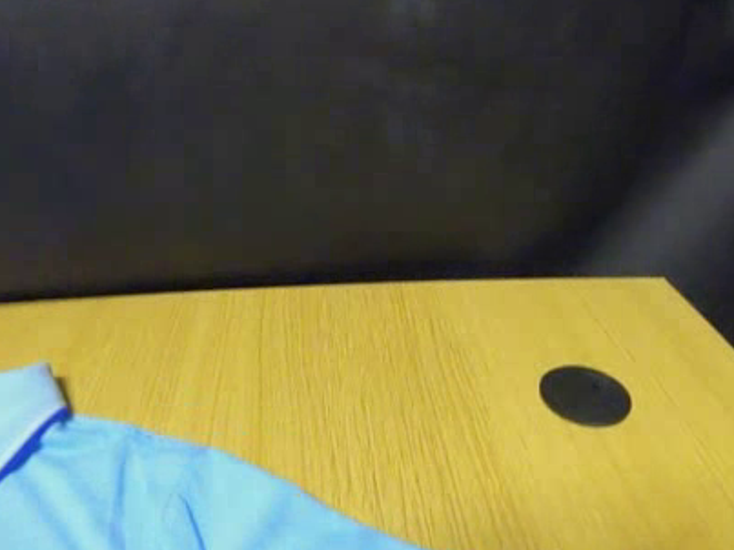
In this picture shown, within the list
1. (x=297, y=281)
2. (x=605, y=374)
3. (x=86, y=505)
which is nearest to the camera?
(x=86, y=505)

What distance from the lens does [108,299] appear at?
15.41 inches

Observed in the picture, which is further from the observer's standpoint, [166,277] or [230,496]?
[166,277]

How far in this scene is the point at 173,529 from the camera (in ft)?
0.721

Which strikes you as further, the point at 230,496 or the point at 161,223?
the point at 161,223

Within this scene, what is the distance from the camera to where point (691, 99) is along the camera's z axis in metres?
0.402

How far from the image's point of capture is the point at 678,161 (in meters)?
0.433

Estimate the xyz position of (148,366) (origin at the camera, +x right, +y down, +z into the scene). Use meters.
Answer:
(-0.130, 0.058, 0.324)

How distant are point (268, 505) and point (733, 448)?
0.251 meters

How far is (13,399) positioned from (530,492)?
11.28 inches

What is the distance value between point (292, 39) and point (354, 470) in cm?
27.8

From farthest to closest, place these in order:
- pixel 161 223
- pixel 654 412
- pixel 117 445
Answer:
pixel 161 223 → pixel 654 412 → pixel 117 445

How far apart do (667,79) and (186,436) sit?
1.416ft

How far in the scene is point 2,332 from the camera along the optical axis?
0.351 metres

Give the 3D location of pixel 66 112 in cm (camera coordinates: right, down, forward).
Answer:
(-19.0, -12.2, 32.1)

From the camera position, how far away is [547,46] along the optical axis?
1.166 ft

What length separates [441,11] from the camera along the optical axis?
1.092 feet

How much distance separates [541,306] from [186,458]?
263 mm

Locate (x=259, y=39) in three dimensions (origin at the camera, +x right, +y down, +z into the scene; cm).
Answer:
(-6.7, -16.3, 32.3)

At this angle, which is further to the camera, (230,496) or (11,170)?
(11,170)

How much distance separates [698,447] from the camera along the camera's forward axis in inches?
10.50

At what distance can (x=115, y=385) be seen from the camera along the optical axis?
0.309 m

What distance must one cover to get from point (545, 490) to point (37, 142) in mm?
375
